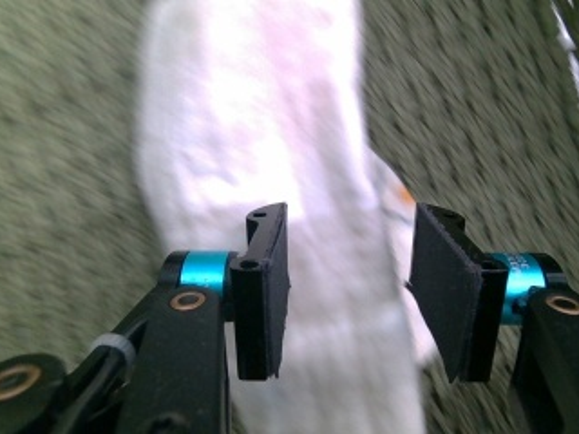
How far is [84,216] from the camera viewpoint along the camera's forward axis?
5.54 inches

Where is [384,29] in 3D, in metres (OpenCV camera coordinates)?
(0.034, -0.067, 0.138)

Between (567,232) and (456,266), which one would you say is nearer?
(456,266)

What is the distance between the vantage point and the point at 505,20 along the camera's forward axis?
13.8 cm

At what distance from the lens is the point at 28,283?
0.14 meters

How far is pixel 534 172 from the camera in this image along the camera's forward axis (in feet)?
0.47

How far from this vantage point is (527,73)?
14.0 centimetres

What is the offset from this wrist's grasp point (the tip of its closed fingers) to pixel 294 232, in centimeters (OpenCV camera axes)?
(-1.5, -0.2, 3.0)

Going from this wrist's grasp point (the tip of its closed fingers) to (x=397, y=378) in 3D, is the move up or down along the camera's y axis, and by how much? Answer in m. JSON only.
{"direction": "down", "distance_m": 0.055}

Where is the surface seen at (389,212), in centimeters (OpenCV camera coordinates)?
(3.7, -0.2, 14.4)

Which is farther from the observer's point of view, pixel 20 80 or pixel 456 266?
pixel 20 80

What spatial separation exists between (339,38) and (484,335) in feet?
0.36

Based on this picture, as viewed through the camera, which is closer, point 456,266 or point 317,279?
point 456,266

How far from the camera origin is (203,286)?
0.08 metres

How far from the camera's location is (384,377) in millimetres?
148

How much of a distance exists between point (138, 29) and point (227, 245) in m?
0.08

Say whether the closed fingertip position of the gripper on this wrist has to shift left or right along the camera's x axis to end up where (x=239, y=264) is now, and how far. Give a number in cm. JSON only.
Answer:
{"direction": "left", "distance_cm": 2.6}

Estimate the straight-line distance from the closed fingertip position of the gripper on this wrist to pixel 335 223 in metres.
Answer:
0.03

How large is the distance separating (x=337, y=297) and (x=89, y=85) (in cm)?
11.4

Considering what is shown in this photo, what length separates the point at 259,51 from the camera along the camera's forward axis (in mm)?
136

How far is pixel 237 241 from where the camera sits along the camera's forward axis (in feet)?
0.46

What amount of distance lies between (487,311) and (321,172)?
3.20 inches

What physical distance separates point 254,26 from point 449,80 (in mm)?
72

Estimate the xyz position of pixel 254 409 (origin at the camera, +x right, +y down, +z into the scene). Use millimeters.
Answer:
(-13, 72, 148)

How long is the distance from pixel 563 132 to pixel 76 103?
0.18 meters
